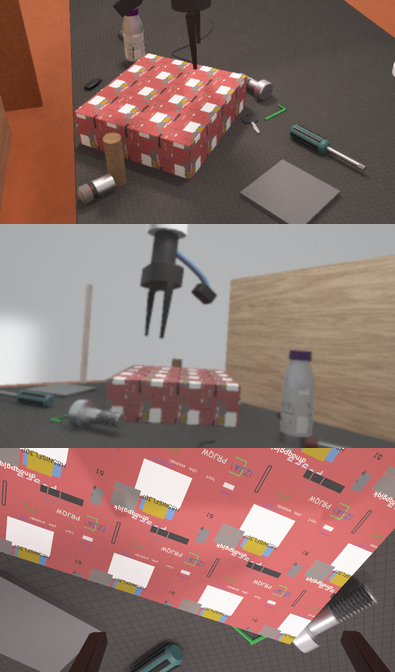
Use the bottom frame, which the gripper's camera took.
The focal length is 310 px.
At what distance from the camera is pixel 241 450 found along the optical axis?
5.80 inches

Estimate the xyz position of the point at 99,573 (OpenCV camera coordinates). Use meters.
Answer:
(-0.060, 0.008, 0.192)

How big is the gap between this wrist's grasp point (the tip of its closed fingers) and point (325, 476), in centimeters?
9.3

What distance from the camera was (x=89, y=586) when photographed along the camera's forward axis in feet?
0.937

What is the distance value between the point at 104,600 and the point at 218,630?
0.376ft

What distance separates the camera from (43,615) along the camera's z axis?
29.8 centimetres

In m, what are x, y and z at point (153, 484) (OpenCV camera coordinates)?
(-0.022, -0.038, 0.158)

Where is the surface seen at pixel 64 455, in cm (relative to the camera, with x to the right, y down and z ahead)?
(-6.4, -5.0, 15.1)

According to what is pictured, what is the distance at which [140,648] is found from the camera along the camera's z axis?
0.333 m

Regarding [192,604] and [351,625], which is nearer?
[192,604]

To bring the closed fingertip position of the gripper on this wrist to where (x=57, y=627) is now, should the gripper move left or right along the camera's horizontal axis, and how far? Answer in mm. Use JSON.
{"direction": "left", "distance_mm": 147}

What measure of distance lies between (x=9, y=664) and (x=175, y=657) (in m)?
0.198

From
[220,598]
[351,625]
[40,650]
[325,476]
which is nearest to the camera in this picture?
[325,476]

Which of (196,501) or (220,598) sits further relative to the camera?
(220,598)

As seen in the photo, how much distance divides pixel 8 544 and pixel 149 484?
0.304ft

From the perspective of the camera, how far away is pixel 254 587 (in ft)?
0.640

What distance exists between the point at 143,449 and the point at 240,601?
0.110 meters

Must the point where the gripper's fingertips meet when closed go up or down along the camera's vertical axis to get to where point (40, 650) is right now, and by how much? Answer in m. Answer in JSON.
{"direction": "down", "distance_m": 0.065}

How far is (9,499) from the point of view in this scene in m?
0.165

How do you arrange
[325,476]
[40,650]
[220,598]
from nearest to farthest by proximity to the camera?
1. [325,476]
2. [220,598]
3. [40,650]

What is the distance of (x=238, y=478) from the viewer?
0.155m

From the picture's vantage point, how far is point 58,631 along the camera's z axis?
1.018ft

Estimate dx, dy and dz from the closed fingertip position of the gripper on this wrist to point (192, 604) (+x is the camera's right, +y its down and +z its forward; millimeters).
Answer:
(-14, 0, 83)

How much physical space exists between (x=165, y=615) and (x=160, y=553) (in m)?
0.135

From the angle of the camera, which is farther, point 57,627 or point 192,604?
point 57,627

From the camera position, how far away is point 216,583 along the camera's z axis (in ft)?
0.636

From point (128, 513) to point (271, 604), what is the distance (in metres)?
0.106
